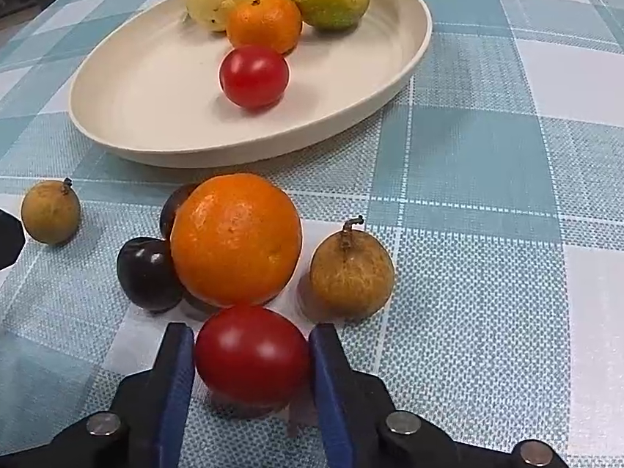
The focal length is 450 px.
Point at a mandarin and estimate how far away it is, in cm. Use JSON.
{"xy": [236, 229], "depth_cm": 13.6}
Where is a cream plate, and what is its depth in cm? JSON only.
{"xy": [147, 97], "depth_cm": 26.4}
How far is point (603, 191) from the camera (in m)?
0.15
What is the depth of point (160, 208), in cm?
20.6
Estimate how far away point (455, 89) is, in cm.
20.9
